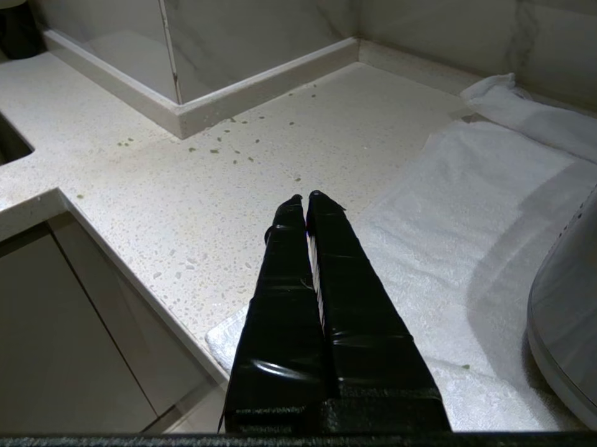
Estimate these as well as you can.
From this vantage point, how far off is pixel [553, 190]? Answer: approx. 48.5 centimeters
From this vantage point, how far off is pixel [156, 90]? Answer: approx. 58.8 centimeters
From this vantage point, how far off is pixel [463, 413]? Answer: approx. 30.0 centimeters
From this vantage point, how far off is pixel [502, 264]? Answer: approx. 40.8 centimeters
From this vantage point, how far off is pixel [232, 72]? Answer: approx. 60.3 centimeters
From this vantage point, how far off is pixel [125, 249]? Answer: approx. 42.1 centimeters
